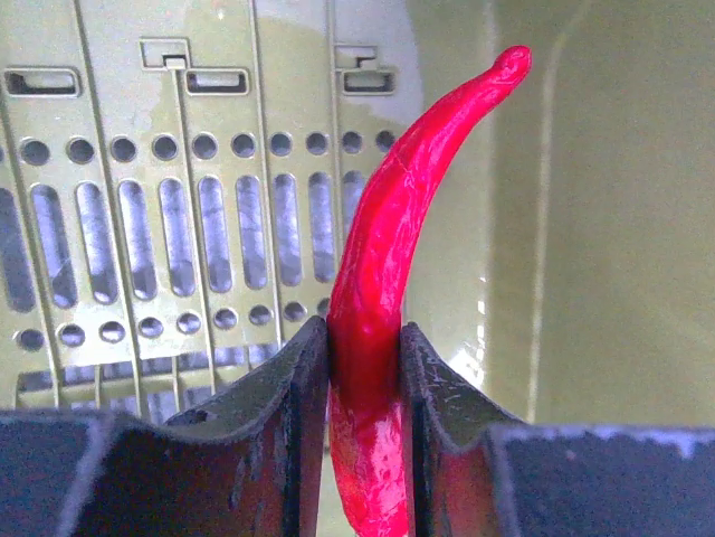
Report the depth value at pixel 354,474. [cm]
Answer:
Approximately 13.7 centimetres.
How much more distant than pixel 415,219 is pixel 228,220? [cm]
Answer:
By about 8.7 centimetres.
Of pixel 230,231 and pixel 476,377, which lies nearer to the camera?
Answer:
Pixel 230,231.
Is it more than 13 centimetres from the camera to pixel 442,75? (yes/no)
Answer:
yes
Is pixel 360,38 at less than 30 centimetres from the camera? (yes/no)
Answer:
yes
